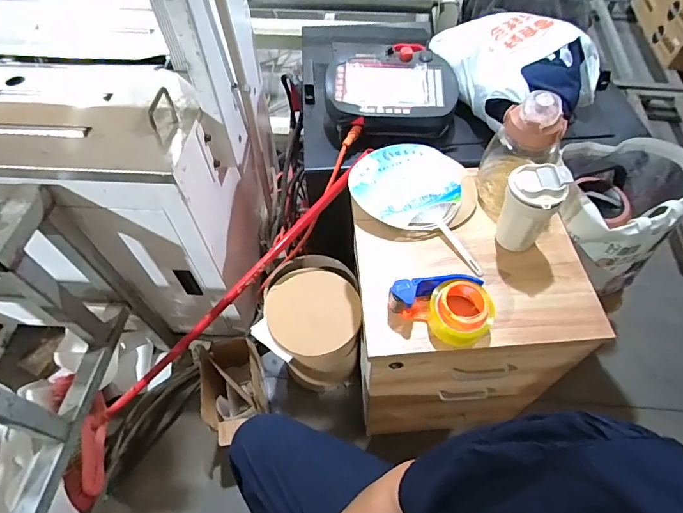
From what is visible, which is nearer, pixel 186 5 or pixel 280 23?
pixel 186 5

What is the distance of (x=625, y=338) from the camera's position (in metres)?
1.298

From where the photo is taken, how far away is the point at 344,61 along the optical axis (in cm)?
94.0

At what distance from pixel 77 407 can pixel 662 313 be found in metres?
1.586

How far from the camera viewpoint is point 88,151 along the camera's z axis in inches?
29.18

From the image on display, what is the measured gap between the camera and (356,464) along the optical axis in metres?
0.662

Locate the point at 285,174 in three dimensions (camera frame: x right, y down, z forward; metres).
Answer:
(-0.164, -0.243, 1.260)

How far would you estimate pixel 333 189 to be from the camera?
0.882 metres

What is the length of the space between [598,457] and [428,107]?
2.545ft

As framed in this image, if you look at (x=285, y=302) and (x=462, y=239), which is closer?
(x=462, y=239)

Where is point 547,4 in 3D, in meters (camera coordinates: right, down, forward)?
(0.512, -0.625, 1.027)

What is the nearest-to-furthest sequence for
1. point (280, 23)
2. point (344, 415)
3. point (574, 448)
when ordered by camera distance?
point (574, 448)
point (344, 415)
point (280, 23)

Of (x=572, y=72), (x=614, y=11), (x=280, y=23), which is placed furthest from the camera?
(x=614, y=11)

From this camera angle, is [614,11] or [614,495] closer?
[614,495]

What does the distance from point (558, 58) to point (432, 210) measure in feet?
1.388

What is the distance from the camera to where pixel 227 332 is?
119.2cm

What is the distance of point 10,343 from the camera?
126.8 cm

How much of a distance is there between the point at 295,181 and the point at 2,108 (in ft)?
2.126

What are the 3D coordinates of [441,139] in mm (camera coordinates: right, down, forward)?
(216, -253, 902)

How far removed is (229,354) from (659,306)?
129.5cm

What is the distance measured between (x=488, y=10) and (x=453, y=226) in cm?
63.6

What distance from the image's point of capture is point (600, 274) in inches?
31.86

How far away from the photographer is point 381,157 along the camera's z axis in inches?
32.79
